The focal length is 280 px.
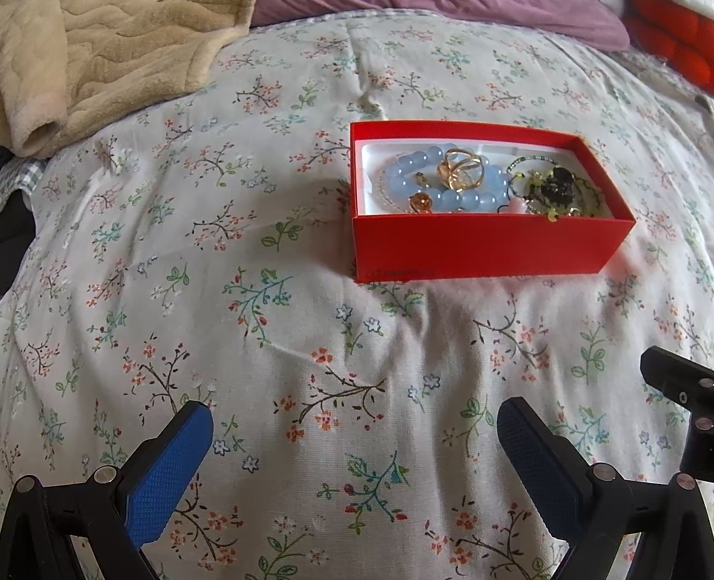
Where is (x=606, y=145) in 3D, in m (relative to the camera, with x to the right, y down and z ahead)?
(0.274, -0.162, 0.263)

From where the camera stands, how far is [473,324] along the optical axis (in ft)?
0.609

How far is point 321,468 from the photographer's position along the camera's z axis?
145mm

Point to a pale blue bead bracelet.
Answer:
(452, 200)

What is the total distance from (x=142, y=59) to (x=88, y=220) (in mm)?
320

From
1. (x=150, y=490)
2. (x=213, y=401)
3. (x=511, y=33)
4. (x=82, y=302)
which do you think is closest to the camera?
(x=150, y=490)

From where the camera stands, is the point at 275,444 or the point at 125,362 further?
the point at 125,362

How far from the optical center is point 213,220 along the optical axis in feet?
0.774

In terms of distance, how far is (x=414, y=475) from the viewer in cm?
14.4

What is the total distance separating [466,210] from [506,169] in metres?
0.059

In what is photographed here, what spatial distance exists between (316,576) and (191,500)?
0.262ft

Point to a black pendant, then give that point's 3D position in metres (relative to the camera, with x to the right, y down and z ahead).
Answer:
(558, 185), at (0.132, -0.070, 0.183)

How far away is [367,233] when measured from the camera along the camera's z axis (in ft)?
0.551

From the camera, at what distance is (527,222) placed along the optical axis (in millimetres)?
158

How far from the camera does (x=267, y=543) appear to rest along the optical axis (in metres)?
0.122

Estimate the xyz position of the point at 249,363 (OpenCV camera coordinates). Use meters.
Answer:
(-0.060, 0.041, 0.176)

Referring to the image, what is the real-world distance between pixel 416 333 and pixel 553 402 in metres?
0.090

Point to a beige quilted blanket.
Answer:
[106, 60]

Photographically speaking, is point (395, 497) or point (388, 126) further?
point (388, 126)

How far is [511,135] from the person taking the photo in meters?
0.205

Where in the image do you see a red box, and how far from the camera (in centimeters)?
(484,244), 17.3 centimeters
